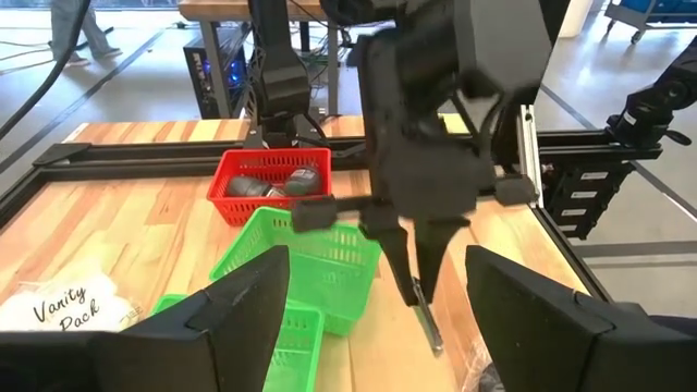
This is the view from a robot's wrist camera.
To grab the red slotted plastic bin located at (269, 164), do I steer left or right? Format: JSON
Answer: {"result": "left"}
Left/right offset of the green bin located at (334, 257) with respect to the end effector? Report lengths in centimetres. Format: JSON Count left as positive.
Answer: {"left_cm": 3.0}
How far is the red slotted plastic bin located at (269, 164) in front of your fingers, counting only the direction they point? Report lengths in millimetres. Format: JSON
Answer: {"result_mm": 407}
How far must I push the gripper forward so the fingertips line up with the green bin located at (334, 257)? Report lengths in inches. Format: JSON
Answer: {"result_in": 11.0}
